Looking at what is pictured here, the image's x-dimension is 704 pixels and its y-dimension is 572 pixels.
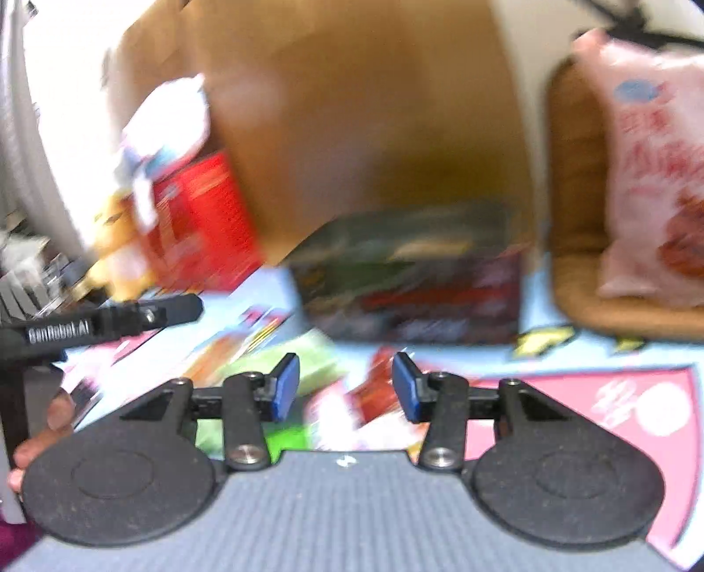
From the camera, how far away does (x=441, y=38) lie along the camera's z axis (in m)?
0.22

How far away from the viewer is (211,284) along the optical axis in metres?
0.48

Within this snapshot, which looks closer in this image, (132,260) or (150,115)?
(150,115)

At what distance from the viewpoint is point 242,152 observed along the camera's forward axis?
454mm

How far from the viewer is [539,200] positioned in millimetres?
298

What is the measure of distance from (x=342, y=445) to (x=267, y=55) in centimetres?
41.8

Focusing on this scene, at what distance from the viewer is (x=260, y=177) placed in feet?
1.52

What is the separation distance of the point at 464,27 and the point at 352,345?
0.30 m

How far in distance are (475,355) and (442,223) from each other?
138 millimetres

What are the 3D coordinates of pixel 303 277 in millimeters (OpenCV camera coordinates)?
(-38, -7, 275)

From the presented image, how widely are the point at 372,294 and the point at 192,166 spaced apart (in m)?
0.34

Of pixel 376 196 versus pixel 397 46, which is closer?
pixel 397 46

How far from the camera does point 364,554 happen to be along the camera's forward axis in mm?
34

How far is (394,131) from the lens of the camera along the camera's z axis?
1.032 ft

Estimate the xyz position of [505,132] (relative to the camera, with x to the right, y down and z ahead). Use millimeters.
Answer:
(148, -145, 259)

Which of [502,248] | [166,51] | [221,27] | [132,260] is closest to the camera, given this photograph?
[502,248]

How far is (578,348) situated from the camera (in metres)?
0.20

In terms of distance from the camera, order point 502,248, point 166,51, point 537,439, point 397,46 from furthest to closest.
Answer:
point 166,51, point 397,46, point 502,248, point 537,439

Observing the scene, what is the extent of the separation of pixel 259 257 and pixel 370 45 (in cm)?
37.1

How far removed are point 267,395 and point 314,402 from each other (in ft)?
0.41

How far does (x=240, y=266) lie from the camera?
49.1 centimetres

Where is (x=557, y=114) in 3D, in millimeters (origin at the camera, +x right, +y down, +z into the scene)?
(196, -161, 229)

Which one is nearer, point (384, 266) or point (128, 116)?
point (384, 266)
